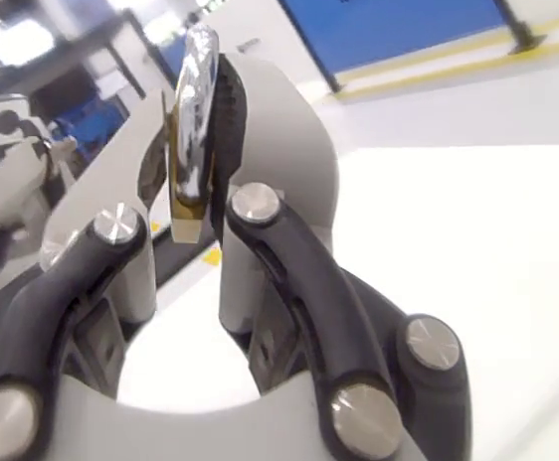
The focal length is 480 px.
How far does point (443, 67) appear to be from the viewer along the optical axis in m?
2.631

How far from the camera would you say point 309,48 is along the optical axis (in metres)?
3.322

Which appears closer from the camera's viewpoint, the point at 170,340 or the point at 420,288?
the point at 420,288

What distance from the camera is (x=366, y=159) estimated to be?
0.747m

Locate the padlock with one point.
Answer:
(188, 137)

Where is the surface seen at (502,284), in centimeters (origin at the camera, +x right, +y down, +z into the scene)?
(17.3, 3.9, 42.1)

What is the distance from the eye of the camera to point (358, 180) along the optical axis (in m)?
0.709

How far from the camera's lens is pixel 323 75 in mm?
3412

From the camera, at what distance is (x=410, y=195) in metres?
0.601

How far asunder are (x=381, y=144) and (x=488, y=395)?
7.050ft

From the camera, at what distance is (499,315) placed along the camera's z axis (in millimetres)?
400

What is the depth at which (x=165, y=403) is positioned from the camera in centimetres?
52.9

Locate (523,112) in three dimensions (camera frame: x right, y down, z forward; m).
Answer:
(0.915, -0.438, 1.861)

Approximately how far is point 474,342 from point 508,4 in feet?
7.575

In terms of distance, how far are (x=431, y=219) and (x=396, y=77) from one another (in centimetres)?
265.8

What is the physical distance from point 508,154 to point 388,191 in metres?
0.144
